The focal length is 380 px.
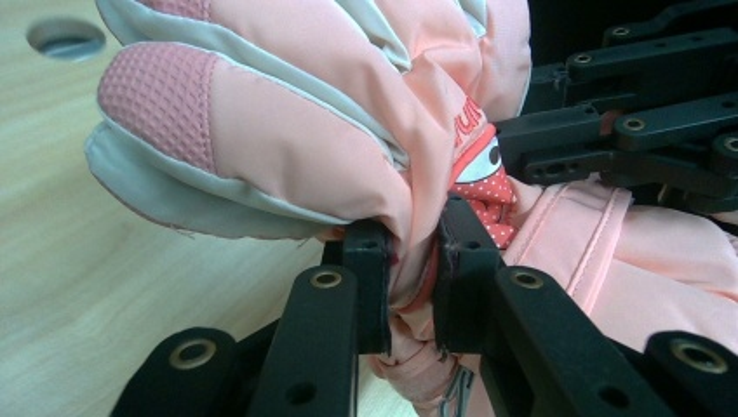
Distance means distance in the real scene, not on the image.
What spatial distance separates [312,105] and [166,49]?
1.08 inches

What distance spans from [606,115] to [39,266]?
0.949 ft

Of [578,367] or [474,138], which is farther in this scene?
[474,138]

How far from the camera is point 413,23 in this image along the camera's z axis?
0.287 ft

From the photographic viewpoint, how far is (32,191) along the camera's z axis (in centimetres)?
23.1

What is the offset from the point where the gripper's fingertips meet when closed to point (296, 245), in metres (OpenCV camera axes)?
(-0.061, 0.019, 0.156)

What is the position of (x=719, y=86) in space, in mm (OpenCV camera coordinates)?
(117, -41, 126)

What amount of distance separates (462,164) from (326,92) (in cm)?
3.9

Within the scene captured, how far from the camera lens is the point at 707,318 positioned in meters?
0.080

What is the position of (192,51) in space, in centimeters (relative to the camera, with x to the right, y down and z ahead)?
(-3.2, -2.9, 6.8)

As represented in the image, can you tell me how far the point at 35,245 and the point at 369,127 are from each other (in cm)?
23.8

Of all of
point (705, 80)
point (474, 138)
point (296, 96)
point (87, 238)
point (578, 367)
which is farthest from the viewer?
point (87, 238)

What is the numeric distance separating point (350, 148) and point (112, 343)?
0.673ft

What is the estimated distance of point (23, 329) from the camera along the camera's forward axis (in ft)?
0.641

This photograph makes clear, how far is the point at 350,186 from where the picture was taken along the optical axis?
3.08 inches

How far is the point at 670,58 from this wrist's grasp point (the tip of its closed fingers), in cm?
10.6

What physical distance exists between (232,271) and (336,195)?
7.53 inches

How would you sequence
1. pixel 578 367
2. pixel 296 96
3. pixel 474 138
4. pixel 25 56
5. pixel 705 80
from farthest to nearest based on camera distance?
pixel 25 56 → pixel 705 80 → pixel 474 138 → pixel 296 96 → pixel 578 367

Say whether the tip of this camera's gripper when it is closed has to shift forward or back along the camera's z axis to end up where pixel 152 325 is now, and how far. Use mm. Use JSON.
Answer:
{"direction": "forward", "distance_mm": 102}

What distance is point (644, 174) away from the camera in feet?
0.339

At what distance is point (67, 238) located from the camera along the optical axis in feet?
0.734

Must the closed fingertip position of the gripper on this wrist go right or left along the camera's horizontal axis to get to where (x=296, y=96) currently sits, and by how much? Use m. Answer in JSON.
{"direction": "left", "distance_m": 0.024}

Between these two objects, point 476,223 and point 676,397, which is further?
point 476,223

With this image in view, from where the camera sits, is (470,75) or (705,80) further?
(705,80)

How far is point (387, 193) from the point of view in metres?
0.081

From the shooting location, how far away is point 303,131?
0.074 meters

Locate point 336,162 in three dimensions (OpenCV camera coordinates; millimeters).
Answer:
(-7, -9, 76)
